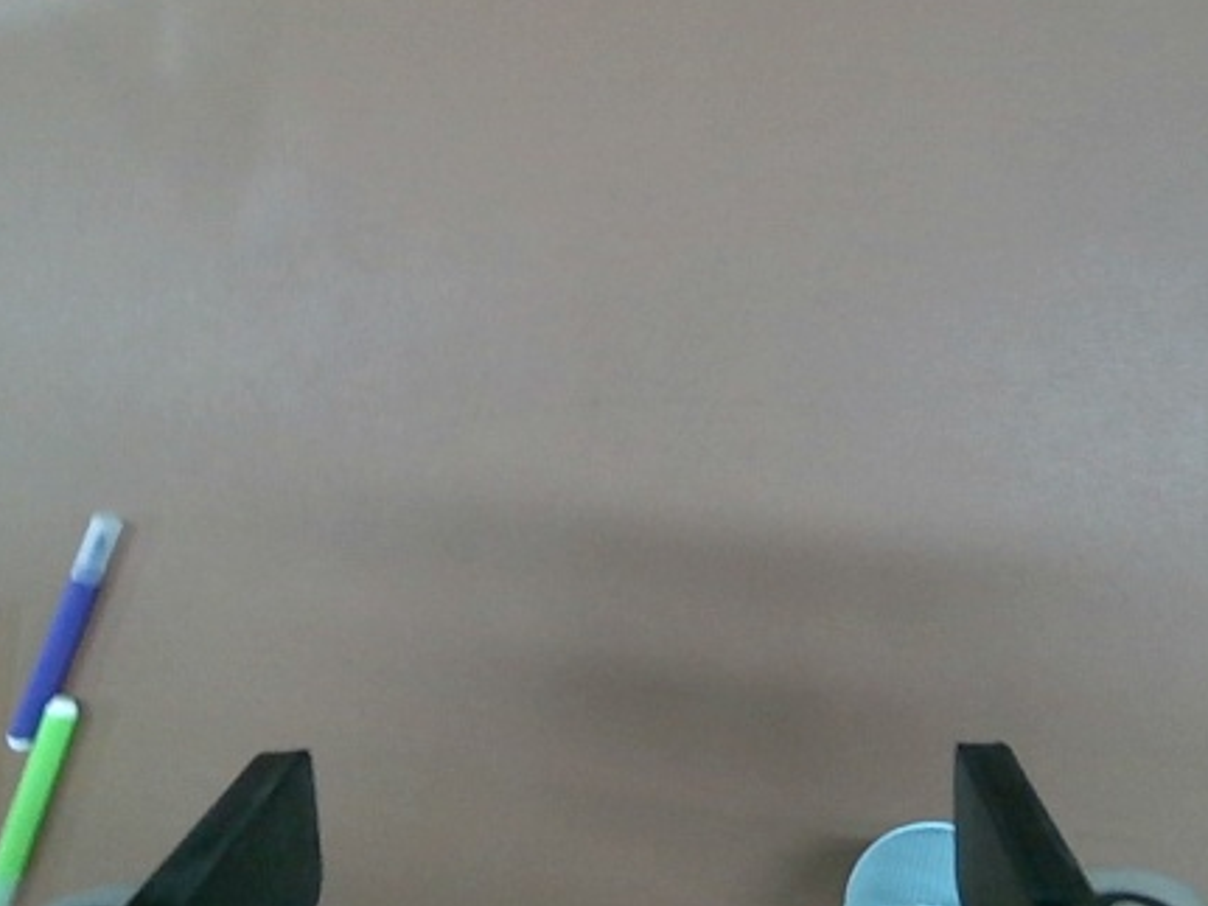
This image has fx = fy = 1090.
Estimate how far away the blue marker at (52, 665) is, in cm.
57.5
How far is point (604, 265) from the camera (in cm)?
52.5
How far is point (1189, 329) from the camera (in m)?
0.45
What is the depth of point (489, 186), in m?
0.55
